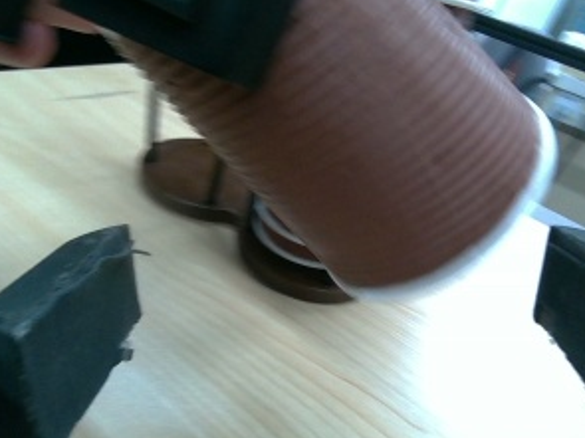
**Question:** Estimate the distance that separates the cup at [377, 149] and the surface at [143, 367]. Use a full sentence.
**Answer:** The distance separating the cup at [377, 149] and the surface at [143, 367] is roughly 16.2 centimeters.

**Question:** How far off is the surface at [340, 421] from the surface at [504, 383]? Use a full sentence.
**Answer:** A string stretched from the surface at [504, 383] to the surface at [340, 421] would measure 11.4 centimeters.

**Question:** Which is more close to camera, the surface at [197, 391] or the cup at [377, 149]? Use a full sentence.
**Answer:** Between the surface at [197, 391] and the cup at [377, 149], the lens is nearest to the cup at [377, 149].

